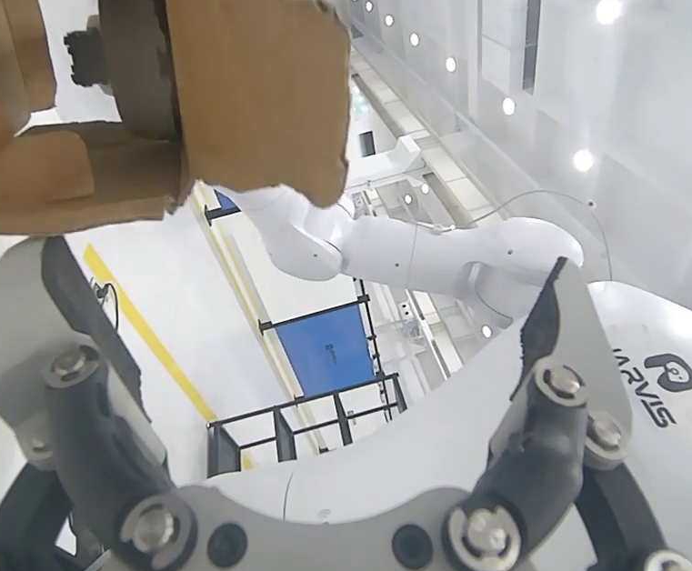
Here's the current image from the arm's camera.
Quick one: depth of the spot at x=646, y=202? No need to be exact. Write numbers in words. four hundred twelve centimetres
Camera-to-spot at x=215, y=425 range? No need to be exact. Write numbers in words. two hundred forty-eight centimetres
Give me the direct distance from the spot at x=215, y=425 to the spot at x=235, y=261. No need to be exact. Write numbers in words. one hundred sixty-nine centimetres
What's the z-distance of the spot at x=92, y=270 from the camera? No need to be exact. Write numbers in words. one hundred sixty-four centimetres
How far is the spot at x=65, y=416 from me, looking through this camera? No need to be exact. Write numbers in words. seven centimetres
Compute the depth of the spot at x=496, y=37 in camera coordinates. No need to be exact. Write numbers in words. five hundred centimetres
